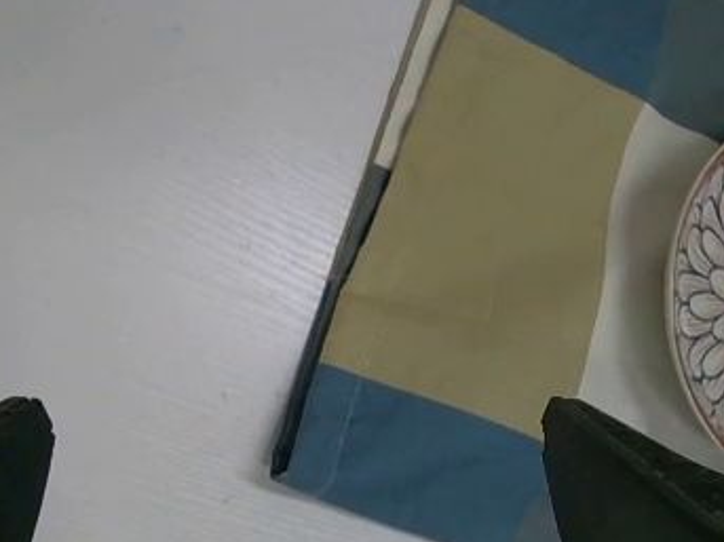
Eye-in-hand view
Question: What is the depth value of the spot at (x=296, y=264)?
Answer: 37.6 centimetres.

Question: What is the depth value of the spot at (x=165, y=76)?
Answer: 36.2 centimetres.

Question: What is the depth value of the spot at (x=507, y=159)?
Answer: 42.1 centimetres.

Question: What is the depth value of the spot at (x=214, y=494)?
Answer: 35.2 centimetres.

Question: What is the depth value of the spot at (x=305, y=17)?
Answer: 39.0 centimetres.

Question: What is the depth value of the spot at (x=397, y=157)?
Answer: 40.0 centimetres.

